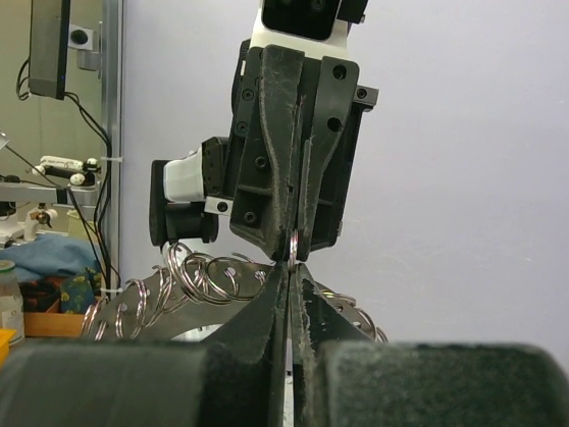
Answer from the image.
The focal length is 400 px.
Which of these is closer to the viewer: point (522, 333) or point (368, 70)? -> Point (368, 70)
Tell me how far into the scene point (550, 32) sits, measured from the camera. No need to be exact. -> Roughly 69 cm
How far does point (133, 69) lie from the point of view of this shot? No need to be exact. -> Roughly 72 cm
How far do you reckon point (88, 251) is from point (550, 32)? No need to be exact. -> Roughly 109 cm
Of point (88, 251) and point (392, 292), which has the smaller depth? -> Point (392, 292)
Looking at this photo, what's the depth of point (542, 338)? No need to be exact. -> Roughly 83 cm
